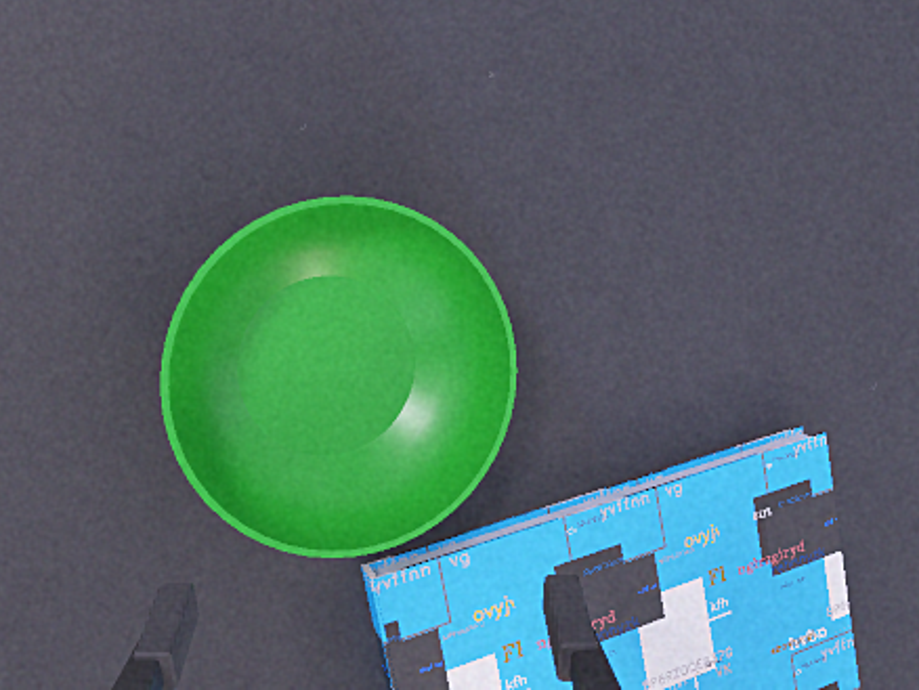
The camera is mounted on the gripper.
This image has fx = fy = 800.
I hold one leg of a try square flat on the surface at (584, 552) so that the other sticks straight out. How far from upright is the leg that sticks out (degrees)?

0 deg

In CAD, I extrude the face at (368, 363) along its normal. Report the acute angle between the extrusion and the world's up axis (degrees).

0 deg

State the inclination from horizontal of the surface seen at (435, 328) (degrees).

34 deg

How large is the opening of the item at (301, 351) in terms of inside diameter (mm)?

86 mm

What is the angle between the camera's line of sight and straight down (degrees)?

22 deg

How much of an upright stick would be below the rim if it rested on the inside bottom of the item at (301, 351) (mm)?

26 mm

